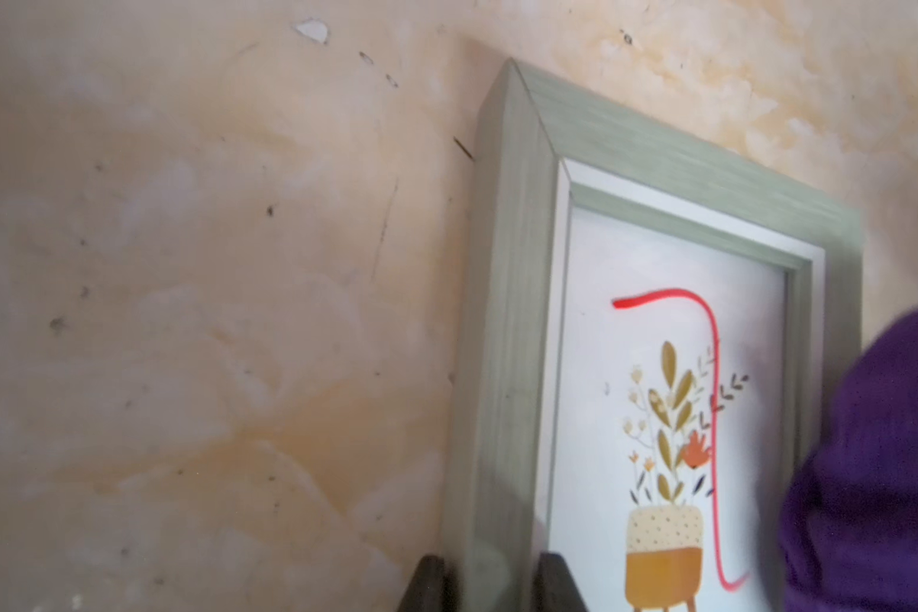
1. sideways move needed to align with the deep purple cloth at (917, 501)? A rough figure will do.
right by 11 centimetres
